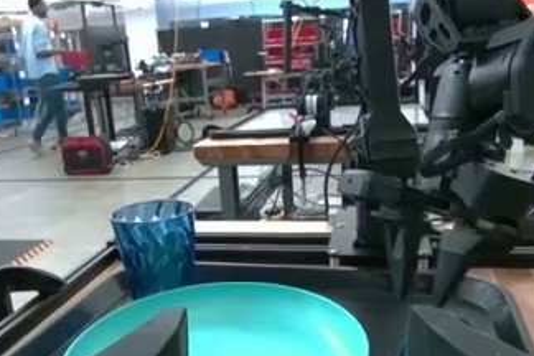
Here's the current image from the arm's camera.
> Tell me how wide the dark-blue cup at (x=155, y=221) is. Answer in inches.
Roughly 3.0 in.
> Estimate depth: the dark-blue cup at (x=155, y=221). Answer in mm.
Roughly 530 mm.
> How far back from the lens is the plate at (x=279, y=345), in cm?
Roughly 50.5 cm.
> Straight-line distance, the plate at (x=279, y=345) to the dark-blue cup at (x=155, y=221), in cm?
Roughly 17.1 cm.
